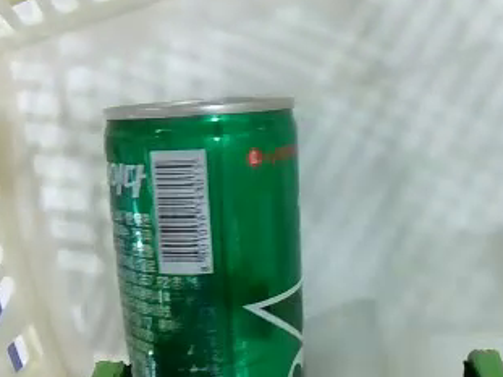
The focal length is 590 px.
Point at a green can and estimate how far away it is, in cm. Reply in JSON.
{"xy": [201, 173], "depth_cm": 12.6}
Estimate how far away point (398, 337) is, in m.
0.193
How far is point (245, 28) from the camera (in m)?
0.174
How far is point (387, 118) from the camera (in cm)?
17.8
